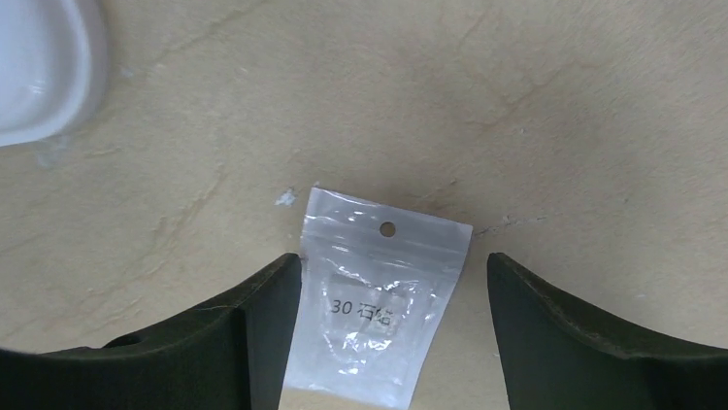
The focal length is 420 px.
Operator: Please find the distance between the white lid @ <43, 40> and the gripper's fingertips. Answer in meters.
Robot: 0.123
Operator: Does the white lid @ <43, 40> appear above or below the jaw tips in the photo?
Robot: above
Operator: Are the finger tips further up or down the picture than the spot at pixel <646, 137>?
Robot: down
